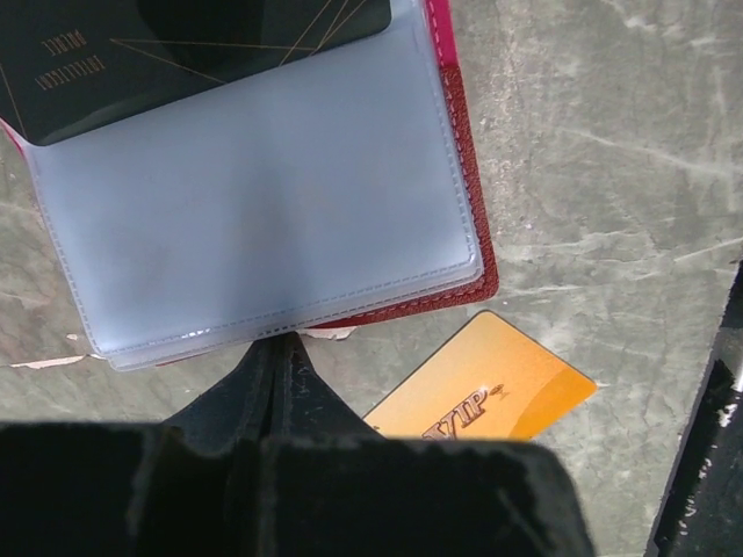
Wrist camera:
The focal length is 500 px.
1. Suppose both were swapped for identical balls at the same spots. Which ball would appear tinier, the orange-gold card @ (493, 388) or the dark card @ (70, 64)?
the orange-gold card
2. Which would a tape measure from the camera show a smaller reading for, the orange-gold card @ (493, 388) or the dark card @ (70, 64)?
the dark card
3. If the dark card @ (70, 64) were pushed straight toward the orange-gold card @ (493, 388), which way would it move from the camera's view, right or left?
right
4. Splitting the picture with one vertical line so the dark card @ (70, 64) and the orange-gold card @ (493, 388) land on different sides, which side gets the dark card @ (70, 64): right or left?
left
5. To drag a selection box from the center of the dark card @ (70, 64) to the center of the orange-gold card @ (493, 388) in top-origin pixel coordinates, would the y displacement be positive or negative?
positive
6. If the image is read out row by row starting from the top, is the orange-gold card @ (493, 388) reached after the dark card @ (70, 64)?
yes
